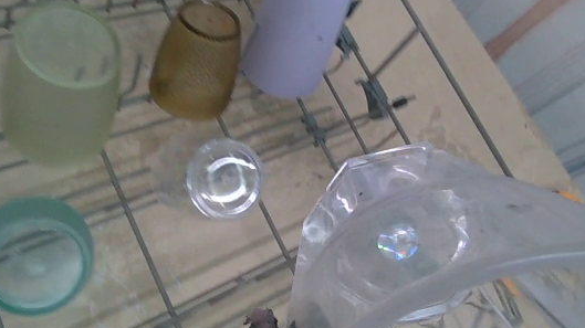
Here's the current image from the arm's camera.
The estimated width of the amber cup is six centimetres.
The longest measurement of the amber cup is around nine centimetres.
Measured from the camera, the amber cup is thirty-three centimetres away.
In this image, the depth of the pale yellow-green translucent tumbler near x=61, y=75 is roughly twenty-five centimetres.
